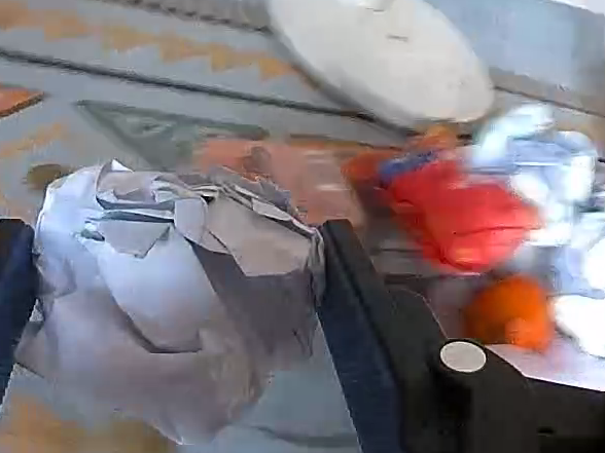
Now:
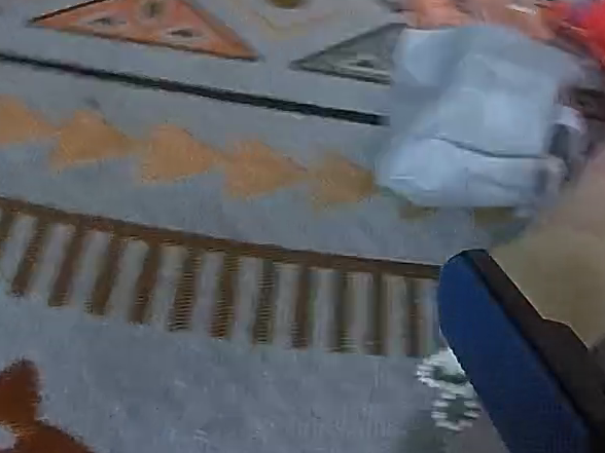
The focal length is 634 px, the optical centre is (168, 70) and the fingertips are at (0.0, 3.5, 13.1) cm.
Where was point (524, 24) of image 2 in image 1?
[334, 208]
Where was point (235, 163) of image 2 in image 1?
[9, 437]
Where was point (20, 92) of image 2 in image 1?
out of view
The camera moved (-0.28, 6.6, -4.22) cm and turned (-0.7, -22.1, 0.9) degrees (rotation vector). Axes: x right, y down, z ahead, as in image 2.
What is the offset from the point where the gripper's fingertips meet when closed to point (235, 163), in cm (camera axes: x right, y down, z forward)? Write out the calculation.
In image 1: (9, 437)
Lens distortion: too large to triangulate
Depth by eye ≈ 19.0 cm
Right of the camera = (x - centre x) × depth / focal length = (235 - 168) × 19.0 / 634 = 2.0 cm
Down from the camera = (y - centre y) × depth / focal length = (163 - 70) × 19.0 / 634 = 2.8 cm
From the fingertips = (right, down, depth) - fingertips = (2.0, 2.8, 19.0) - (0.0, 3.5, 13.1) = (2.0, -0.7, 5.9) cm
Would closing now pinch that exact spot? no
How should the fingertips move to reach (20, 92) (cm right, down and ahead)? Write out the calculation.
In image 1: out of view, so can't triangulate
Depth by eye ≈ 20.4 cm
Right of the camera = (x - centre x) × depth / focal length = (20 - 168) × 20.4 / 634 = -4.8 cm
Down from the camera = (y - centre y) × depth / focal length = (92 - 70) × 20.4 / 634 = 0.7 cm
From the fingertips = (right, down, depth) - fingertips = (-4.8, 0.7, 20.4) - (0.0, 3.5, 13.1) = (-4.8, -2.8, 7.3) cm
Would closing now pinch that exact spot? no
